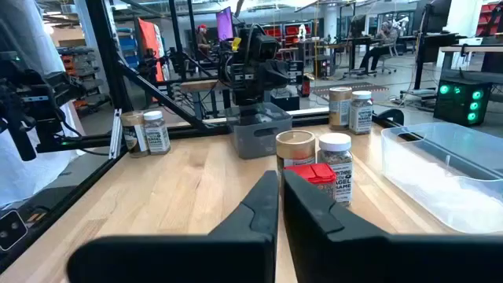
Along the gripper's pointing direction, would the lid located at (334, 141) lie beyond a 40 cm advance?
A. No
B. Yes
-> A
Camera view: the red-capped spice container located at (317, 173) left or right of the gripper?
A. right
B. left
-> A
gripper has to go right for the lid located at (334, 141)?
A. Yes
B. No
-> A
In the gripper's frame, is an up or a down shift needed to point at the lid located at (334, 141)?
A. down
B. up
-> A
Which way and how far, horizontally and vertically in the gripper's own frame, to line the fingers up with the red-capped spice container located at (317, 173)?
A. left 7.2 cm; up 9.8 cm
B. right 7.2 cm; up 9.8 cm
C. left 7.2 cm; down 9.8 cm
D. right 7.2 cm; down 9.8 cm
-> D
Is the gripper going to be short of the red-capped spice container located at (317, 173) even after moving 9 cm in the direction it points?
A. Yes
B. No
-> A
